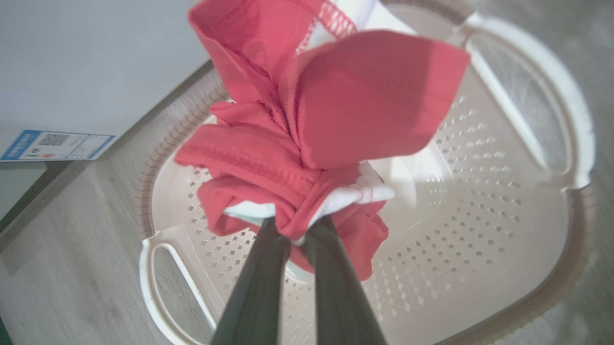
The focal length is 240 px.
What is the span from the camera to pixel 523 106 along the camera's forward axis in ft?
0.86

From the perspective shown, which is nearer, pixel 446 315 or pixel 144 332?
pixel 446 315

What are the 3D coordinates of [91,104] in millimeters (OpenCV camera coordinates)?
(-237, -68, 249)

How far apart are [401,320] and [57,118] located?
40.4 centimetres

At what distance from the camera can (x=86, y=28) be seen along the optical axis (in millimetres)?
177

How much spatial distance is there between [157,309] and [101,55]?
0.766ft

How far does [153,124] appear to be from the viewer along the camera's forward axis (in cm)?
38.4

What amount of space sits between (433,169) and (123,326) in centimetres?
64.5

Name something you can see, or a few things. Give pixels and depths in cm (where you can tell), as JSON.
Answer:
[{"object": "cream basket", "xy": [479, 216]}, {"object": "blue-edged sticker", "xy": [53, 144], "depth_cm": 27.0}]

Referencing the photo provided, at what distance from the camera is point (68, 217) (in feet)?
1.64

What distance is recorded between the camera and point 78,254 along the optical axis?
1.630ft

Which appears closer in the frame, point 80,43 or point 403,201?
point 80,43

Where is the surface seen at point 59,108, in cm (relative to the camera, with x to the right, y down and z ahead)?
(-25.5, -5.9, 23.0)

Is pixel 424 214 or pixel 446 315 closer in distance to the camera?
pixel 446 315

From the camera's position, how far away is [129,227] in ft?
1.45

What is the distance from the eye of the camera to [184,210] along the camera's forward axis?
0.814ft

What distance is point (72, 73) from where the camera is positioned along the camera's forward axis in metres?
0.20

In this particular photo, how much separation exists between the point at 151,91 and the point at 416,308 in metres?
0.37
